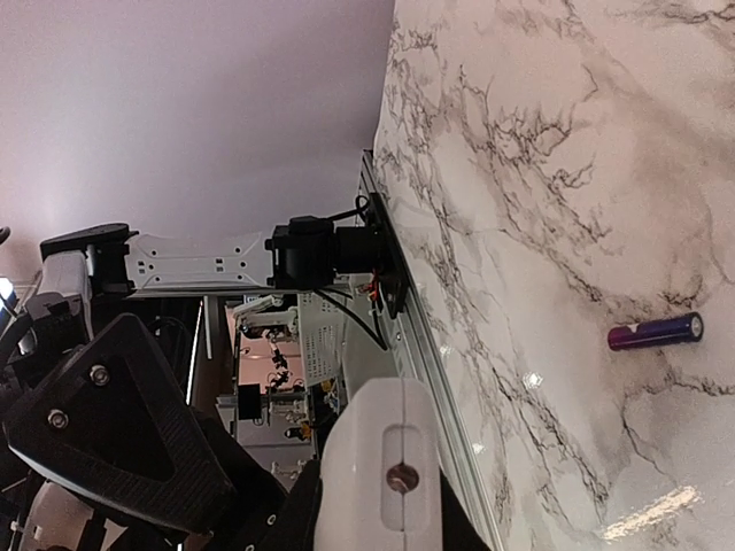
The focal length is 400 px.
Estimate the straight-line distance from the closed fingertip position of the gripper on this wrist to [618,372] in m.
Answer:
0.119

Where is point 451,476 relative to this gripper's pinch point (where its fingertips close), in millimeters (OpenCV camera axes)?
(80, 130, 218)

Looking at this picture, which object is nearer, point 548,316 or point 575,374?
point 575,374

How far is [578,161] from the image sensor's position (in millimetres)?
163

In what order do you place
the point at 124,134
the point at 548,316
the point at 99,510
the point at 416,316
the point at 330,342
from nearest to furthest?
1. the point at 99,510
2. the point at 548,316
3. the point at 416,316
4. the point at 124,134
5. the point at 330,342

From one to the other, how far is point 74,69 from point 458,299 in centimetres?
64.0

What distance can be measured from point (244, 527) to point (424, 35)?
0.425 m

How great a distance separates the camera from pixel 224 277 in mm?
455

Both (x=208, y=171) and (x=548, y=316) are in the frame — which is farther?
(x=208, y=171)

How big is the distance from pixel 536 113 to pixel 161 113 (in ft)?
1.827

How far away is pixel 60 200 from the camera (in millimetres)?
595

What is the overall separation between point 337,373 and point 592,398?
3.066 ft

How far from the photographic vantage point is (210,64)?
1.642 ft

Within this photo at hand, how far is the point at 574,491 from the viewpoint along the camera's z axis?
15.8 cm

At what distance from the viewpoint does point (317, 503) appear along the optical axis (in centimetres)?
7.1

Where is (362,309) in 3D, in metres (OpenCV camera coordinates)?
(0.007, 0.065, 0.698)

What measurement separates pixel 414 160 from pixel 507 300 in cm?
21.8

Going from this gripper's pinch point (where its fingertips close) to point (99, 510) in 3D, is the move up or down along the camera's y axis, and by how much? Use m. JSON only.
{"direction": "down", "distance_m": 0.044}

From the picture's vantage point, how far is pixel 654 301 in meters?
0.123

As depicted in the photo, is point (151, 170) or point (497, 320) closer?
point (497, 320)

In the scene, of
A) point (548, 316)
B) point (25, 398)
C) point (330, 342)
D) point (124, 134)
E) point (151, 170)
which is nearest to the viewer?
point (25, 398)

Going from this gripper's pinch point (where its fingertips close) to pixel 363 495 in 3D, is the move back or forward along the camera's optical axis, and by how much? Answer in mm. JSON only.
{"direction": "back", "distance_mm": 40}

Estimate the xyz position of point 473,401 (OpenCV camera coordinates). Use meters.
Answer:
(0.087, 0.096, 0.279)

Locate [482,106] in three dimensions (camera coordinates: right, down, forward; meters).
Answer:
(0.087, -0.116, 0.251)

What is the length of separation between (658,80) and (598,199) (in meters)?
0.060

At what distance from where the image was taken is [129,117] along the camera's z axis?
20.76 inches

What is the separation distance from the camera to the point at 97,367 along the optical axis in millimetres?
107
